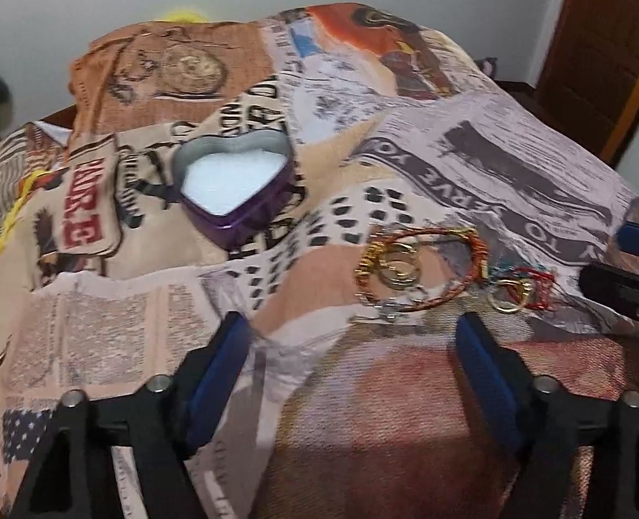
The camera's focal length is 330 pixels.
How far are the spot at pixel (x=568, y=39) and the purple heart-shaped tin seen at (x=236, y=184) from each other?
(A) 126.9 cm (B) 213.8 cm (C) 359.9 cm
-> (B)
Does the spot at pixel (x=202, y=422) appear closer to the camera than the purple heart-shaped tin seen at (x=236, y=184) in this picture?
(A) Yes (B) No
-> (A)
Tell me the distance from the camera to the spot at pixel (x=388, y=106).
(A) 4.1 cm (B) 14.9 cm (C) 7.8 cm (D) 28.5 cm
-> (D)
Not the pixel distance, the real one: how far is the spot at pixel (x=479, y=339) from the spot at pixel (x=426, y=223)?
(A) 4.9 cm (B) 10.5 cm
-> (B)
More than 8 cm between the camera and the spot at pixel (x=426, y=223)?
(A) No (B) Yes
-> (B)
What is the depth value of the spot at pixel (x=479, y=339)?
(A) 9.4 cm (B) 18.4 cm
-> (A)
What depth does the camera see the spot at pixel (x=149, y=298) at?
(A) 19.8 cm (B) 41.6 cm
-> (A)
